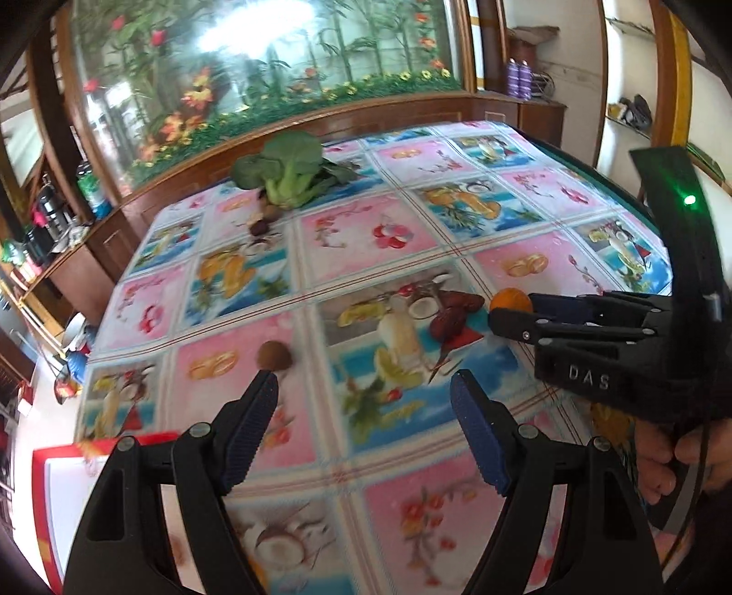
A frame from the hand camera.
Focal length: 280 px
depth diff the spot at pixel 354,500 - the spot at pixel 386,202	-8 inches
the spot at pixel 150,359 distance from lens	9 inches
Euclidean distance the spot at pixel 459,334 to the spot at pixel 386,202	8 inches
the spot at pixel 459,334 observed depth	8 inches
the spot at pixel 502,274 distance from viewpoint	9 inches
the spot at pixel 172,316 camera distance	10 inches
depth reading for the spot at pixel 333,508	5 inches
